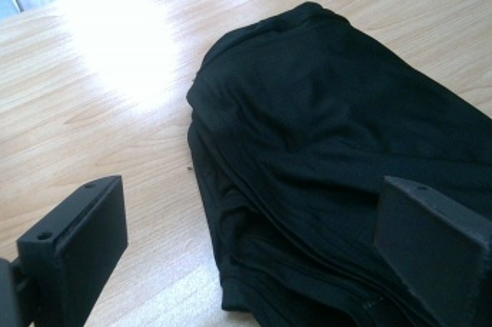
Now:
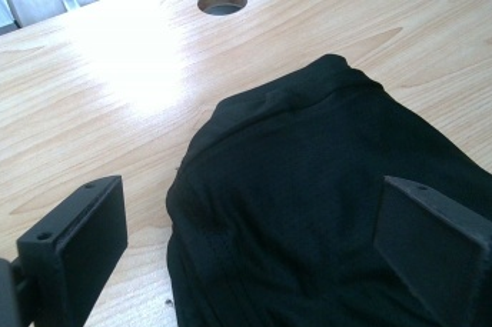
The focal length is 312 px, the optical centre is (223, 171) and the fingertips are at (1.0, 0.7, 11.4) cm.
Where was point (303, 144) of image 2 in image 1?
[285, 51]
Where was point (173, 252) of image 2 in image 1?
[192, 131]
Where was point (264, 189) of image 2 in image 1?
[258, 80]
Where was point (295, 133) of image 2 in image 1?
[279, 44]
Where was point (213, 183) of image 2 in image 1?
[221, 77]
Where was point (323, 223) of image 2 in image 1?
[300, 100]
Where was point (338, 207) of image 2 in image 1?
[311, 90]
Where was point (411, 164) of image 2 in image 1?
[365, 65]
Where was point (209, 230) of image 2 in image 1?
[219, 109]
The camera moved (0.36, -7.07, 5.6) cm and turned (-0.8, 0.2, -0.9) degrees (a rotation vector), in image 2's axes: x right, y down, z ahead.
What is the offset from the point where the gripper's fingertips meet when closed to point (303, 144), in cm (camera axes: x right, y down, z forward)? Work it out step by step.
Same point in image 1: (285, 51)
Lens distortion: small
With the camera's turn undone = (285, 51) rotated by (0.8, -0.2, 0.9) degrees = (286, 47)
Disparity in y = 47 - 144 = -97 px
Pixels from centre = 47 - 171 = -124 px
Depth = (focal length · move down - pixels from centre · move ahead) / disparity = (312 · (-7.07) - (-124) · 5.6) / (-97) = (-2205.84 - (-694.4)) / (-97) = -1511.44 / (-97) = 15.6 cm
Right of the camera = (x - centre x) · depth / focal length = (303 - 223) · 15.6 / 312 = 4.0 cm
Down from the camera = (y - centre y) · depth / focal length = (144 - 171) · 15.6 / 312 = -1.3 cm
Offset = (right, down, depth) - fingertips = (4.0, -1.3, 15.6) - (1.0, 0.7, 11.4) = (3.0, -2.0, 4.2) cm
Would closing now pinch that exact spot? no
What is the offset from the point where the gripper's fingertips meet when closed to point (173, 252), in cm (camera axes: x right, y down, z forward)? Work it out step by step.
Same point in image 1: (192, 131)
Lens distortion: small
With the camera's turn undone = (192, 131) rotated by (0.8, -0.2, 0.9) degrees = (192, 126)
Disparity in y = 126 - 252 = -126 px
Pixels from centre = 126 - 171 = -45 px
Depth = (focal length · move down - pixels from centre · move ahead) / disparity = (312 · (-7.07) - (-45) · 5.6) / (-126) = (-2205.84 - (-252)) / (-126) = -1953.84 / (-126) = 15.5 cm
Right of the camera = (x - centre x) · depth / focal length = (173 - 223) · 15.5 / 312 = -2.5 cm
Down from the camera = (y - centre y) · depth / focal length = (252 - 171) · 15.5 / 312 = 4.0 cm
Offset = (right, down, depth) - fingertips = (-2.5, 4.0, 15.5) - (1.0, 0.7, 11.4) = (-3.5, 3.3, 4.1) cm
Would closing now pinch that exact spot? no
